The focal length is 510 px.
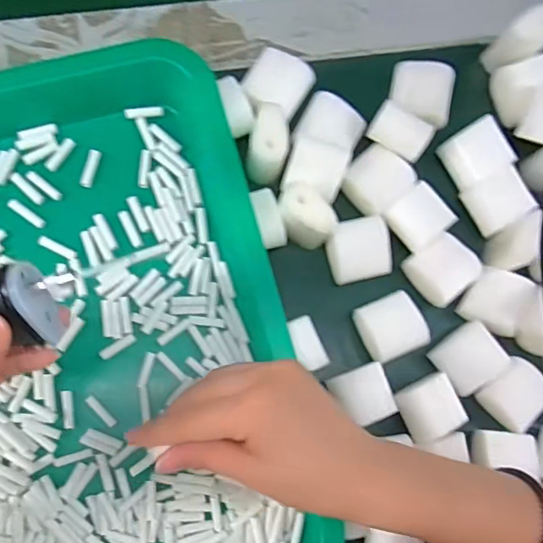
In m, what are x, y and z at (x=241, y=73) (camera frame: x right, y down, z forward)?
(-0.022, -0.117, 0.346)

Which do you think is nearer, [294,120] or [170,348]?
[170,348]

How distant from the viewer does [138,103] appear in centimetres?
33.8

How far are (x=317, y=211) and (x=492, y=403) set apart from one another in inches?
6.36

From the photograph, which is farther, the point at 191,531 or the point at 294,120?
the point at 294,120

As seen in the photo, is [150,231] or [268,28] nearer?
[150,231]

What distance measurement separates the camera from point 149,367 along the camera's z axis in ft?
0.986

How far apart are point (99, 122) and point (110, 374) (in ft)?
0.515

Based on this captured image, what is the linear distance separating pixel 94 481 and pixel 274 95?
258mm

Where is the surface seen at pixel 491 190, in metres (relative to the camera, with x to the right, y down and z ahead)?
(0.135, -0.045, 0.350)

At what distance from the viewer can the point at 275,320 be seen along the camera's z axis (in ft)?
0.985

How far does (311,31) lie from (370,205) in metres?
0.128

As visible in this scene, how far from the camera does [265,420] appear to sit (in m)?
0.231

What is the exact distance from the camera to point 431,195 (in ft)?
1.135

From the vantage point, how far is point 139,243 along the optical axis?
12.57 inches

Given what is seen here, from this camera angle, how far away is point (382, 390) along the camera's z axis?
308 mm

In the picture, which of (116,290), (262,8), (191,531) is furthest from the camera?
(262,8)

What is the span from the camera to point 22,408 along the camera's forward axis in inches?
11.07

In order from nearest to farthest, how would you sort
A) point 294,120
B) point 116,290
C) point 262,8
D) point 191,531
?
point 191,531 < point 116,290 < point 294,120 < point 262,8

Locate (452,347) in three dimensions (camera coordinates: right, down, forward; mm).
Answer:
(112, 51, 331)

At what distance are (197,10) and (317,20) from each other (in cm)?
8.0

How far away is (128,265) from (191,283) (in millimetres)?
40

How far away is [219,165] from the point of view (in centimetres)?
32.3
